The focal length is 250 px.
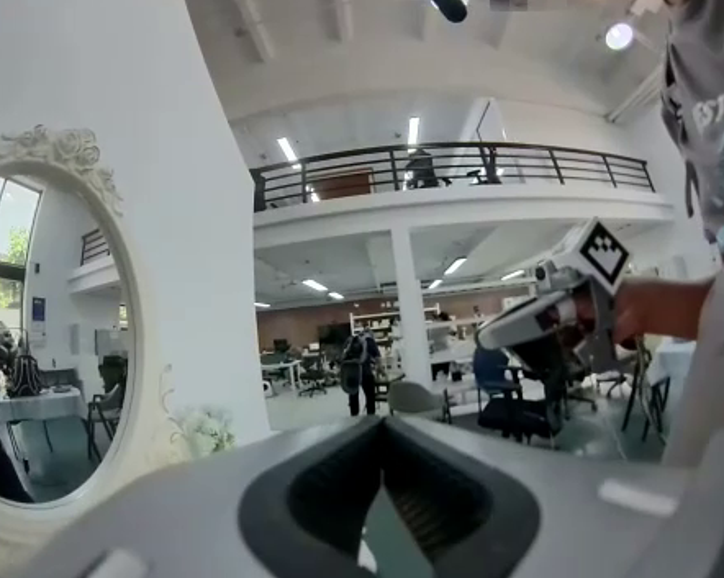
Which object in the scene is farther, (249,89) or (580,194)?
(249,89)

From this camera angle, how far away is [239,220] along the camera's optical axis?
1.103 m

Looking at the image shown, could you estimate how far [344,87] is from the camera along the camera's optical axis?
3760 mm

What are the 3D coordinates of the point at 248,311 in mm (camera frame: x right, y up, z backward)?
(-539, -106, -1113)

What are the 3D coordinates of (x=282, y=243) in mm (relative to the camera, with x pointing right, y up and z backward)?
(-1084, 629, -3279)

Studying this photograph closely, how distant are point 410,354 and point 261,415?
2.107 metres

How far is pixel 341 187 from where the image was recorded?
3444 mm

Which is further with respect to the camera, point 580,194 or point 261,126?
point 261,126

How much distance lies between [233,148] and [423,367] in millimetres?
2761

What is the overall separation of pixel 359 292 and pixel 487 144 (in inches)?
165.13

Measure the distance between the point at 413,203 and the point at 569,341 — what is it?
3216mm

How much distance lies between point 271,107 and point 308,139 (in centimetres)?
177.2

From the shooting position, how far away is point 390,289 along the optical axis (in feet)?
20.103

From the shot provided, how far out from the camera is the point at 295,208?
323.2 centimetres

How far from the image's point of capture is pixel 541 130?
375.9 cm

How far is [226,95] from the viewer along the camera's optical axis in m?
3.757

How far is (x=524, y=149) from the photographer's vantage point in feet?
11.498

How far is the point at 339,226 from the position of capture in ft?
10.614

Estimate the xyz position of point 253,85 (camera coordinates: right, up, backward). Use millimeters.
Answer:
(-2072, 3833, -3728)

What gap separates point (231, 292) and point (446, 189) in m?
3.095

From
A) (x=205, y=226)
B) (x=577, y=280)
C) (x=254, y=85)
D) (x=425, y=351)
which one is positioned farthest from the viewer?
(x=254, y=85)

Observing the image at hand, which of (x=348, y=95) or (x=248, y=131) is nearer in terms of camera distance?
(x=348, y=95)

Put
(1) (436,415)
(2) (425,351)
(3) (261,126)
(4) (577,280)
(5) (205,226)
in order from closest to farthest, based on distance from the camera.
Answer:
1. (4) (577,280)
2. (5) (205,226)
3. (1) (436,415)
4. (2) (425,351)
5. (3) (261,126)
